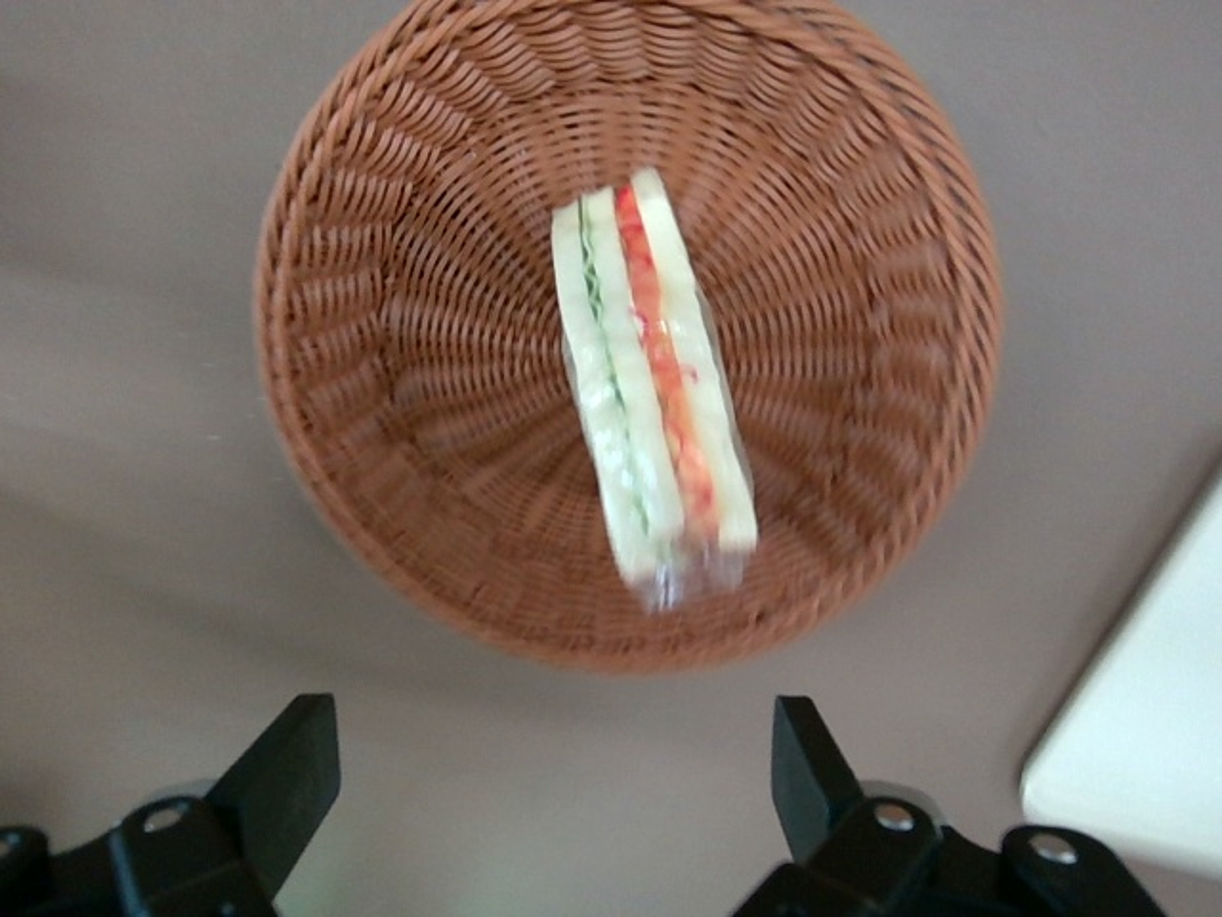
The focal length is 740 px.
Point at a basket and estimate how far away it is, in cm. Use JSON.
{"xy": [821, 182], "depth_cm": 29.6}
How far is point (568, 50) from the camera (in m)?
0.27
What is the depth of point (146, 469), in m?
0.38
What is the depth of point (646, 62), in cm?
27.6
